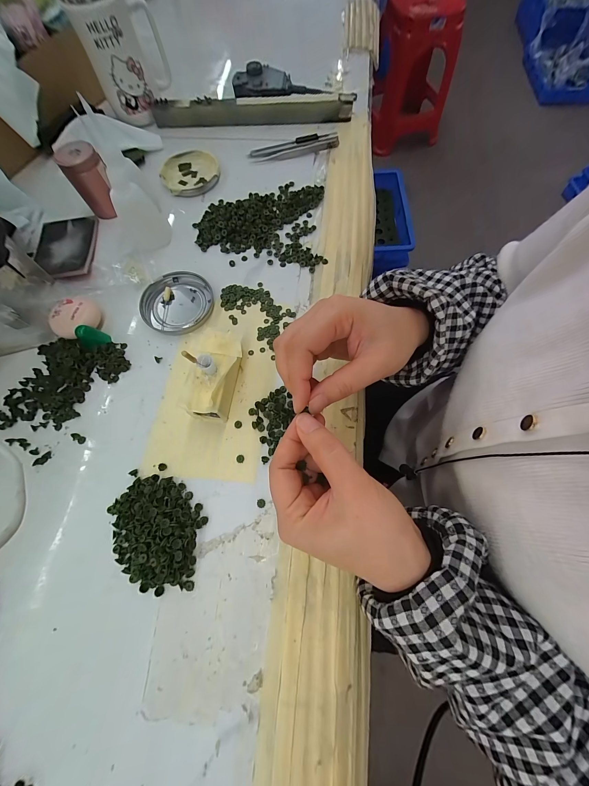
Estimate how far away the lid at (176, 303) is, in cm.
30.6
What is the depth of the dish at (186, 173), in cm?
37.9
